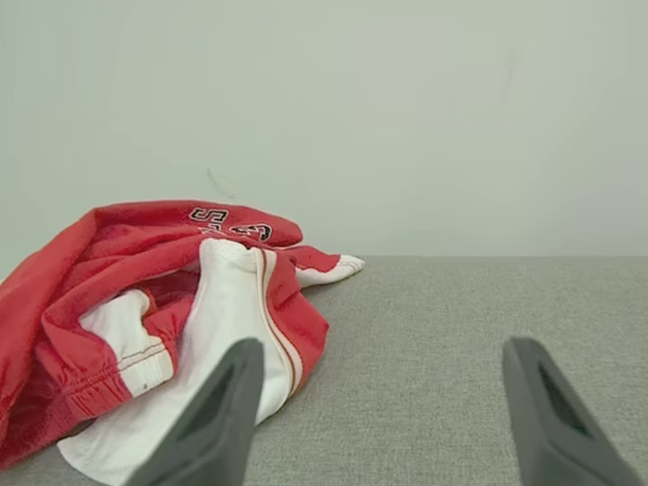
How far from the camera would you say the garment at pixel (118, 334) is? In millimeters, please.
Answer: 277
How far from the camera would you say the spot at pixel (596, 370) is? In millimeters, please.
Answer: 290
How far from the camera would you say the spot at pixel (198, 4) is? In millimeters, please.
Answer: 606
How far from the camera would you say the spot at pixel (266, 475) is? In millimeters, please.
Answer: 252
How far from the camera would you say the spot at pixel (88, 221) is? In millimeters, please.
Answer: 322
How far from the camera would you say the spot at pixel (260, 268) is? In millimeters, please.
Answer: 295
